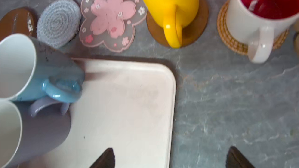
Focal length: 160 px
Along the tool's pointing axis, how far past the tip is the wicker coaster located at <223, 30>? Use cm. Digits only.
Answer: 19.8
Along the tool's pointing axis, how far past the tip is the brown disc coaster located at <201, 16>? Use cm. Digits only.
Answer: 21.3
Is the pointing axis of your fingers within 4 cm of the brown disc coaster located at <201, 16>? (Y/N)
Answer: N
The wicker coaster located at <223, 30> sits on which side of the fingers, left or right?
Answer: right
